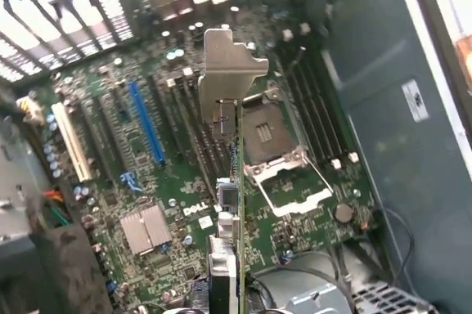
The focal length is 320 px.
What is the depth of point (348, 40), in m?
0.303
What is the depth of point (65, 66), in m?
0.347
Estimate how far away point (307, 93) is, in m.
0.353
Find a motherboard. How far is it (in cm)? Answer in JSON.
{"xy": [132, 152], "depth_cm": 35.0}
